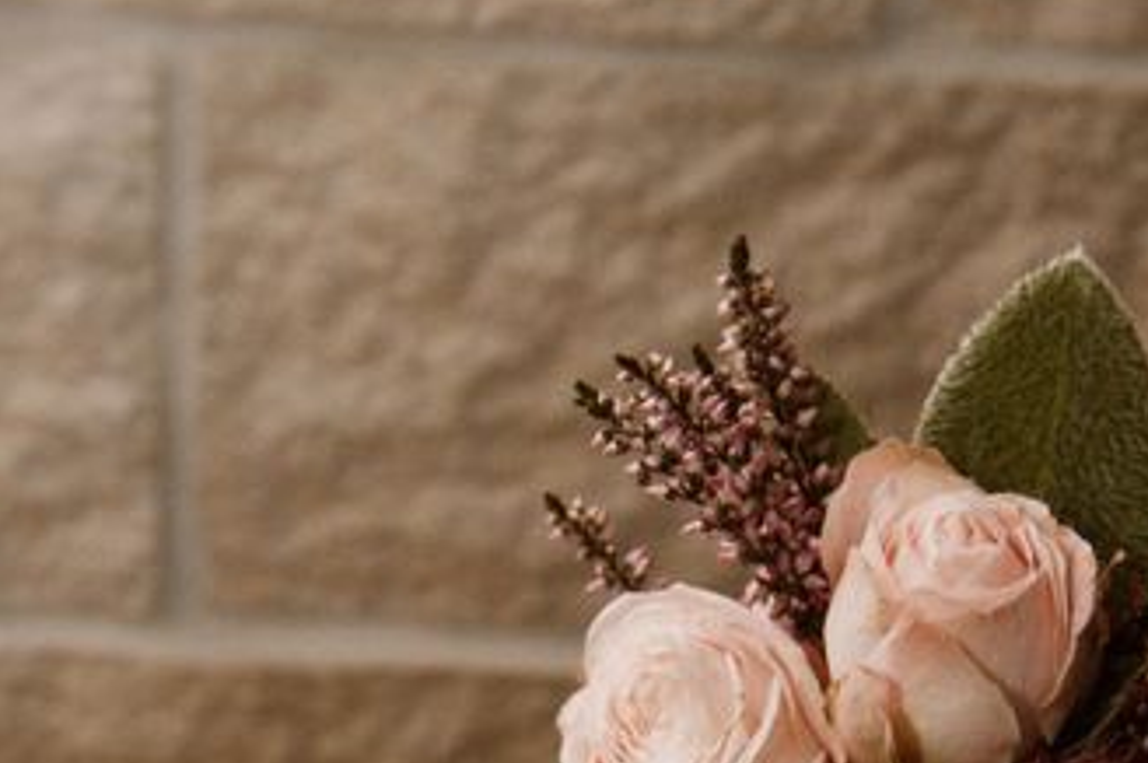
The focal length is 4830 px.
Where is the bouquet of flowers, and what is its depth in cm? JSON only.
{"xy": [911, 628], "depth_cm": 71.5}
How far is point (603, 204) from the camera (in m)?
1.12
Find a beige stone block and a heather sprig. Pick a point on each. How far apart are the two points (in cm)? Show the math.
Beige stone block: at (862, 229), depth ~ 112.2 cm
Heather sprig: at (733, 442), depth ~ 75.6 cm
Difference in the image plane ~ 4.3 cm
Depth difference = 112.2 - 75.6 = 36.6 cm
Distance = sqrt(difference in the image plane**2 + depth difference**2) = sqrt(4.3**2 + 36.6**2) = 36.9 cm
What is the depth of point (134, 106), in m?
1.12
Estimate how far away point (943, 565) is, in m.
0.71
